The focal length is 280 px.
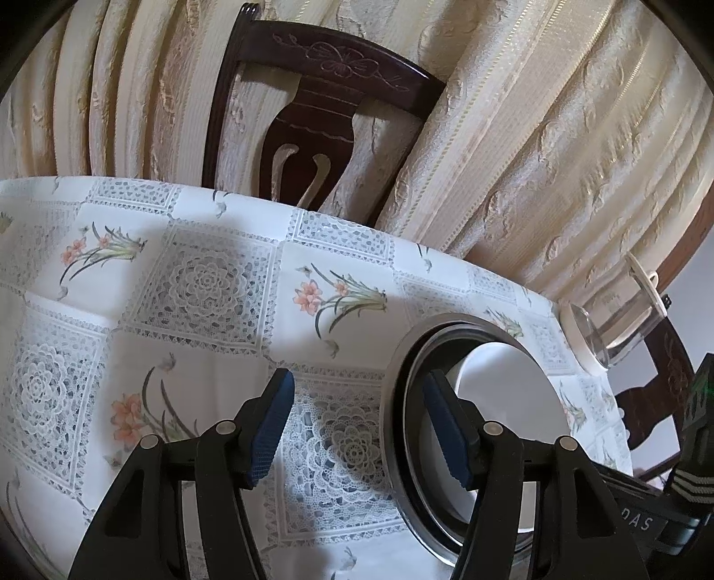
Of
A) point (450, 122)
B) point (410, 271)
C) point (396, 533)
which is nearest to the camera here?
point (396, 533)

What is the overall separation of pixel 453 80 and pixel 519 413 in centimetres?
42.5

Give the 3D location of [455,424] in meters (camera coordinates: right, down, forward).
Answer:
(0.031, 0.039, 0.077)

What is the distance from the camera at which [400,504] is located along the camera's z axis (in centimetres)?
8.4

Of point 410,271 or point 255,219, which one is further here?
point 410,271

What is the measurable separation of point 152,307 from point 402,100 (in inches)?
18.19

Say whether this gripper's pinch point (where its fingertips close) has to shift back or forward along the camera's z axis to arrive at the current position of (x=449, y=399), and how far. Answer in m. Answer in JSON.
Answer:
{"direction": "back", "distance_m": 0.041}

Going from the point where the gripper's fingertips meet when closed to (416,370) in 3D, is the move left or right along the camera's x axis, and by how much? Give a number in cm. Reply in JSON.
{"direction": "right", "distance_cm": 2.9}

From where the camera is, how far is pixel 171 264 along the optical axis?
0.160 metres

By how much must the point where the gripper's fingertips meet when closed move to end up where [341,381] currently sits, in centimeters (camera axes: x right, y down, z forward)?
(-1.0, 1.4, 3.3)

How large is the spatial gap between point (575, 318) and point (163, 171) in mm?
840

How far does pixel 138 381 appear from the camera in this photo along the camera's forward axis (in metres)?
0.108

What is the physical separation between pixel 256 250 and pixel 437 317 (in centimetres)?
13.9

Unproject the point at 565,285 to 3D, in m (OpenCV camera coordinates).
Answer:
(0.712, -0.058, 0.746)

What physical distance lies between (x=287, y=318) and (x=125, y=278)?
12.1cm

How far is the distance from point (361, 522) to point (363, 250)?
0.211 meters

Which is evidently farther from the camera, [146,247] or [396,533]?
[146,247]

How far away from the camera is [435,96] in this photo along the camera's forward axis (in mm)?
355

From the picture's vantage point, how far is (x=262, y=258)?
0.197 meters

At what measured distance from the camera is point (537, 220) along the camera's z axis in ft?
1.864

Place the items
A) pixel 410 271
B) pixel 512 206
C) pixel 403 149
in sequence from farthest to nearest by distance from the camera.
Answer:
pixel 512 206, pixel 403 149, pixel 410 271

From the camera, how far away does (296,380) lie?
0.497 feet

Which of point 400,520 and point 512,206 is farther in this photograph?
point 512,206

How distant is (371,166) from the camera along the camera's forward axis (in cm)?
50.5

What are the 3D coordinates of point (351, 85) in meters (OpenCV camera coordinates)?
(-0.010, -0.355, 0.347)

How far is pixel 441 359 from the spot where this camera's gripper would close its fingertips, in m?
0.047

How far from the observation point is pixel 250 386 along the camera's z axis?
138 millimetres
